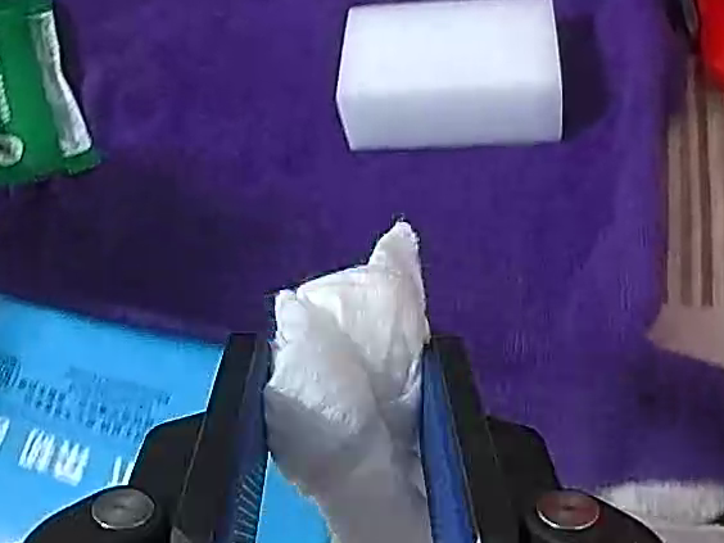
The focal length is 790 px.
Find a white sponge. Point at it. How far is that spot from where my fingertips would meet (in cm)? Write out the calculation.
Where the fingertips would meet: pixel (351, 374), depth ≈ 12.9 cm
White sponge: pixel (431, 75), depth ≈ 27.6 cm
Ahead = object depth - fingertip depth = 27.6 - 12.9 = 14.7 cm
Right of the fingertips ≈ 3.0 cm
Down from the fingertips ≈ -6.5 cm
Total distance = sqrt(ahead^2 + right^2 + down^2) = sqrt(14.7^2 + 3.0^2 + (-6.5)^2) = 16.4 cm
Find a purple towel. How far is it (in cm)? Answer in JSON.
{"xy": [203, 34], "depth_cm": 36.2}
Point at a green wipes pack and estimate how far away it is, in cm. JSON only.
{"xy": [25, 114], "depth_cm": 33.6}
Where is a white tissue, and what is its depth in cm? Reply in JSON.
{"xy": [345, 347], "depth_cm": 11.8}
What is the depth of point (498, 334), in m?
0.242
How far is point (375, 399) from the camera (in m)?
0.115
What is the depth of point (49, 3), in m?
0.389
